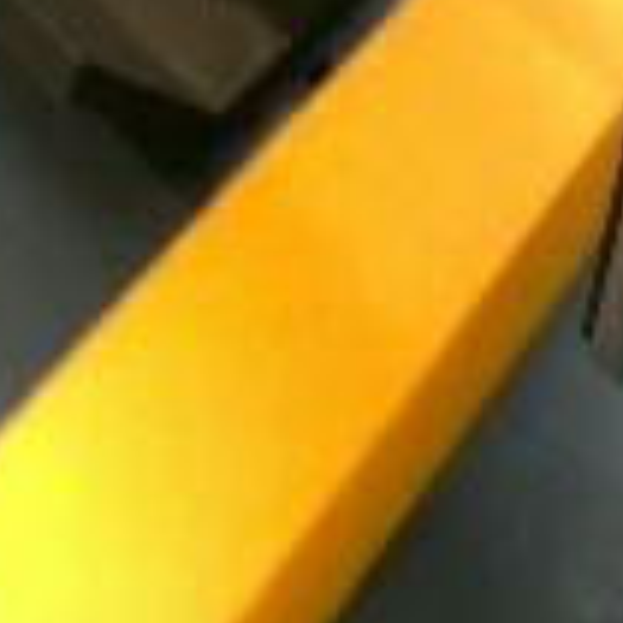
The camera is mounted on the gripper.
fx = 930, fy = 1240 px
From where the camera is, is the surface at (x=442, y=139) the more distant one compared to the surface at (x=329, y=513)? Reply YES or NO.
YES

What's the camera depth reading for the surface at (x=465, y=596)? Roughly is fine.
152 mm

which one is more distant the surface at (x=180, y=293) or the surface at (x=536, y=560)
the surface at (x=536, y=560)

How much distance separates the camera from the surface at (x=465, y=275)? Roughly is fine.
133 mm

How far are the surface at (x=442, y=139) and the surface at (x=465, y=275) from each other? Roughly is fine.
20 mm

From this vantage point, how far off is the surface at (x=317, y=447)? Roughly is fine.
123 mm

